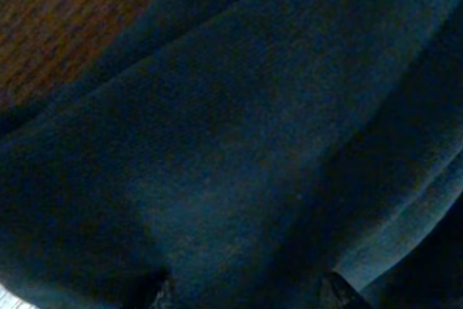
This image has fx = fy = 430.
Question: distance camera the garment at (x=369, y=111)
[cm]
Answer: 10.9

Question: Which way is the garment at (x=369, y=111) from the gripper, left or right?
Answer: right

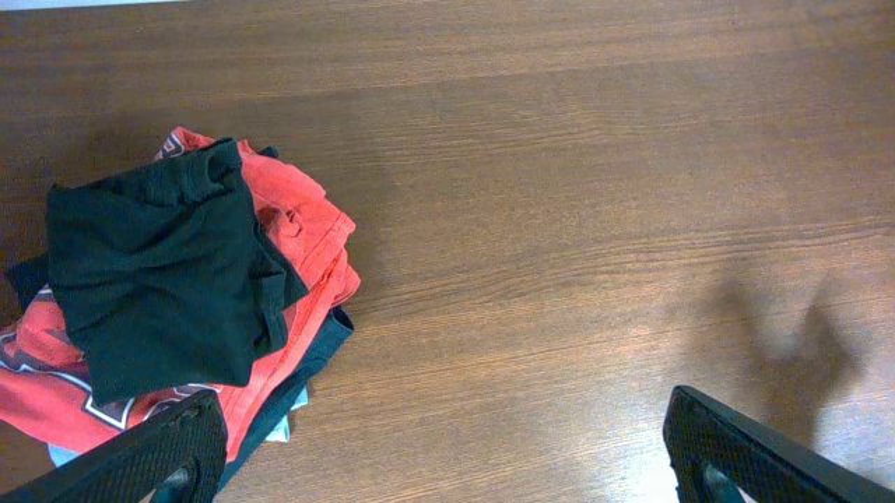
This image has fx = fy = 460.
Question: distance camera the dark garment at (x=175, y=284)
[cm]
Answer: 31.4

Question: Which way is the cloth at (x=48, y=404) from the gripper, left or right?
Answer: left

